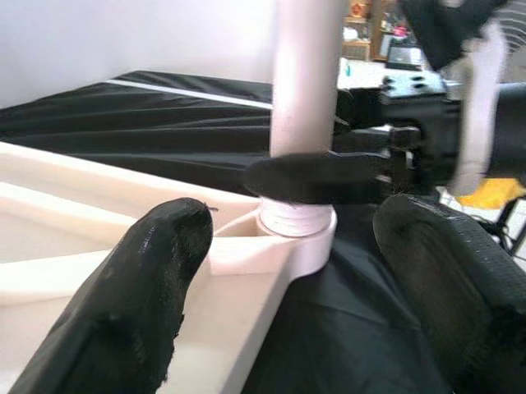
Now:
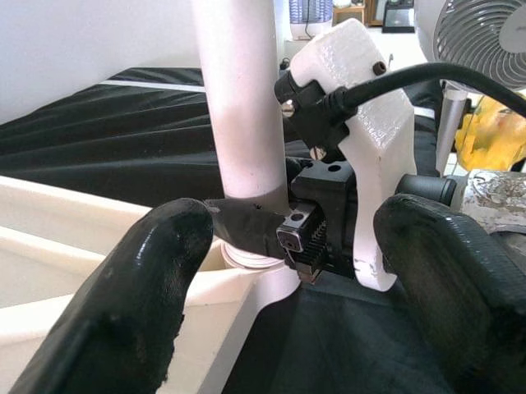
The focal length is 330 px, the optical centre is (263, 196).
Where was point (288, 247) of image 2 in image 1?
moved
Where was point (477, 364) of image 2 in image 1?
on the gripper
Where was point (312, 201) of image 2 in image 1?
moved
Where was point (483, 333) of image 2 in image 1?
on the gripper
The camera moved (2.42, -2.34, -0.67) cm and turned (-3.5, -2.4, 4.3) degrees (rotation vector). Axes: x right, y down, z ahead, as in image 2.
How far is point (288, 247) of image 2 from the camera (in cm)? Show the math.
Match in image 1: it moved, so can't triangulate
Depth ≈ 17.0 cm
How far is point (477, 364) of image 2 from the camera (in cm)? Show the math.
Match in image 1: it moves with the camera, so can't triangulate
Depth ≈ 6.1 cm
